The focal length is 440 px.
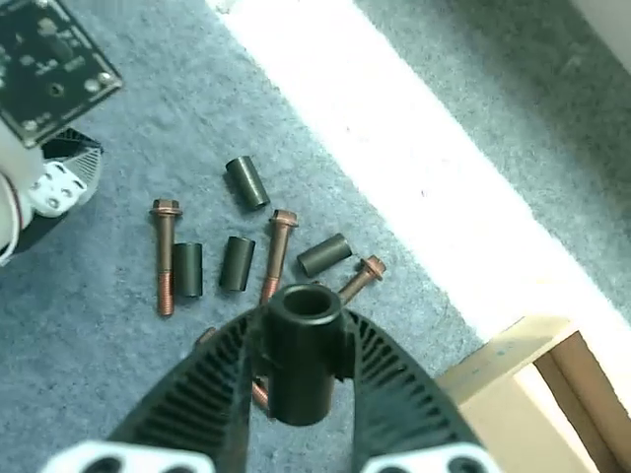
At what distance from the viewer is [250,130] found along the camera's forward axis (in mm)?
308

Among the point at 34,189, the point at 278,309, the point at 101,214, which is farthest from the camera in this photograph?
the point at 101,214

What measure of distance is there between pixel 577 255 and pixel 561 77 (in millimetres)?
141

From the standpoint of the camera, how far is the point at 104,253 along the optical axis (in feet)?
0.936

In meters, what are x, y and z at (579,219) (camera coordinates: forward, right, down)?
(0.346, 0.195, -0.014)

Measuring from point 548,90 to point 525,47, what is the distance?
3.8 cm

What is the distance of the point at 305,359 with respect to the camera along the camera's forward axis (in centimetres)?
11.0

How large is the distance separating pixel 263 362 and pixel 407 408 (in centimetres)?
4.1

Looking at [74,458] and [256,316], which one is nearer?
[74,458]

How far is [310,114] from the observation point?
1.037ft

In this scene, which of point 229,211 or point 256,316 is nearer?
point 256,316

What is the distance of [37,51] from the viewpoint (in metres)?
0.148

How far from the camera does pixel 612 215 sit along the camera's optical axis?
352mm

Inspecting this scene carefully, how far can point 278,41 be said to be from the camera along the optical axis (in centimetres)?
31.6

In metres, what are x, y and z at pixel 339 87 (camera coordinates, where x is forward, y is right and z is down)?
(0.321, 0.009, -0.108)

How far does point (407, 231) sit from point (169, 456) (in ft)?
0.875

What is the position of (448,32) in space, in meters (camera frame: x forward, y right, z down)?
(0.340, 0.092, -0.156)

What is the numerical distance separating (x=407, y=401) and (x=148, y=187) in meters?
0.252

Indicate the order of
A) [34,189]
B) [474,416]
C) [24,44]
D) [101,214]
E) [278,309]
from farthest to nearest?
[474,416], [101,214], [34,189], [24,44], [278,309]

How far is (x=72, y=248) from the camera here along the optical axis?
0.927 ft

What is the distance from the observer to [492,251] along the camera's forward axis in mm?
331

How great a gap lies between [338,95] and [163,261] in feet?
0.549
